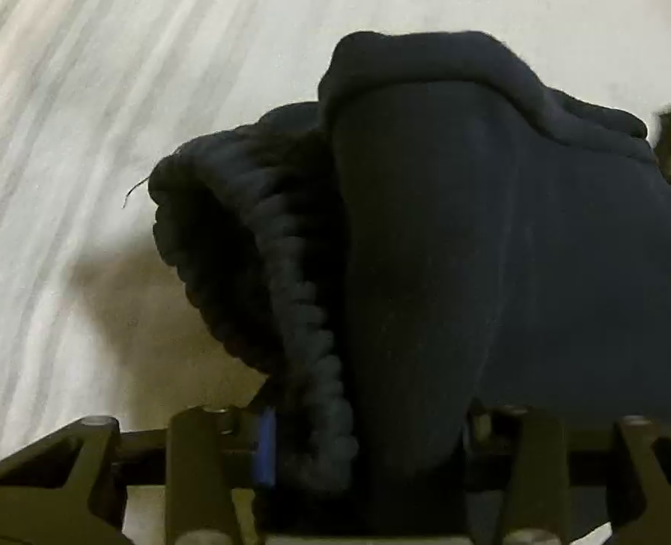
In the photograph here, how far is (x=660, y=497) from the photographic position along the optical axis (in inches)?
2.44

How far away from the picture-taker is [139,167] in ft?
0.70

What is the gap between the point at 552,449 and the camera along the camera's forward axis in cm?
8.5

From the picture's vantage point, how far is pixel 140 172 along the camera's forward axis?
21.3cm

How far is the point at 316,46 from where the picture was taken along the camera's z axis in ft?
0.92

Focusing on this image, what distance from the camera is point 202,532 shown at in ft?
0.21

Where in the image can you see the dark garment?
(514, 250)

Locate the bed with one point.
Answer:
[79, 33]
